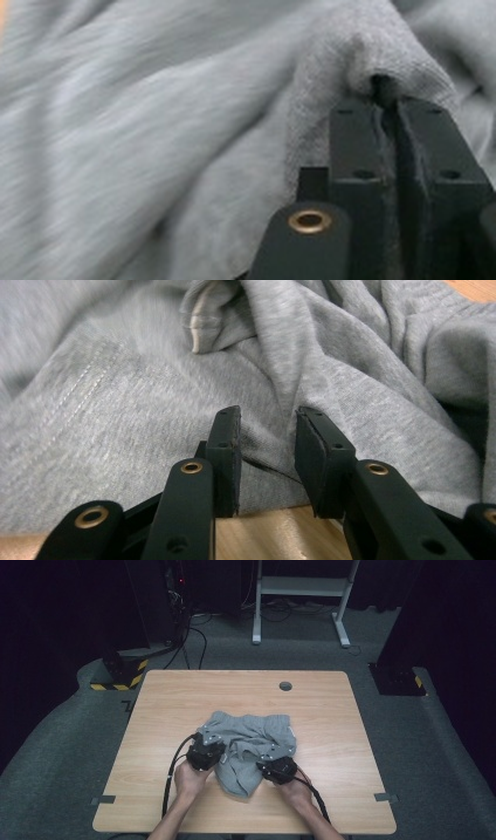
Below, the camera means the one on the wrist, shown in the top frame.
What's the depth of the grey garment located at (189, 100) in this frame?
approx. 17.4 centimetres
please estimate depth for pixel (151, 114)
approx. 17.6 centimetres
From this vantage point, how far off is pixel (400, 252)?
approx. 8.8 centimetres
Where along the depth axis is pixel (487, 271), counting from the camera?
approx. 6.4 centimetres
